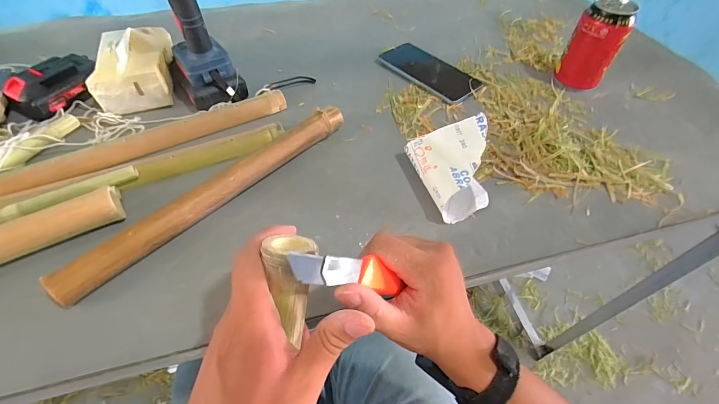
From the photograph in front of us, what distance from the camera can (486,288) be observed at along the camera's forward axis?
48.36 inches

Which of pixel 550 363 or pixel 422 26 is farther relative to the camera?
pixel 550 363

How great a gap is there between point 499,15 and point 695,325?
4.337ft

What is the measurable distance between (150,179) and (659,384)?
146.2 centimetres

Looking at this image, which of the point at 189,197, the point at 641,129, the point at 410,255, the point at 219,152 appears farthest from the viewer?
the point at 641,129

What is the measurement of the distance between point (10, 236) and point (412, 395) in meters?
0.493

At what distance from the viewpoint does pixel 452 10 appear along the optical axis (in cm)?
66.8

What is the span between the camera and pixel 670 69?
0.557 metres

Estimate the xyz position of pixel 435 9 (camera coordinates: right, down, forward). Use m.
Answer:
(0.147, -0.372, 0.675)

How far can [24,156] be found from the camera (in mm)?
418

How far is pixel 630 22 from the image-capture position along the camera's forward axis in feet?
1.492

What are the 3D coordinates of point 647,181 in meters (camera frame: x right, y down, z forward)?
(0.339, -0.024, 0.411)

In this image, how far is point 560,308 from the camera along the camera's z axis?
1.199m

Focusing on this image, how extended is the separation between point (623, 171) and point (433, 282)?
0.325 meters

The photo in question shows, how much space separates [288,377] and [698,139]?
0.615 m

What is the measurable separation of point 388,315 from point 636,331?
1.343 meters

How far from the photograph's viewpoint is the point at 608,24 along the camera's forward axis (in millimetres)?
457

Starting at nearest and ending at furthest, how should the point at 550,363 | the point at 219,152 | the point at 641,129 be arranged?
1. the point at 219,152
2. the point at 641,129
3. the point at 550,363

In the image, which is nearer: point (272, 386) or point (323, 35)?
point (272, 386)

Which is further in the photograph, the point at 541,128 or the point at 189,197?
the point at 541,128

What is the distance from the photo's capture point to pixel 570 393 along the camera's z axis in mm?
1034

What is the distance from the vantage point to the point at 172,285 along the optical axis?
33.0 centimetres

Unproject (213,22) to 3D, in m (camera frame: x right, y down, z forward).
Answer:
(-0.252, -0.310, 0.605)
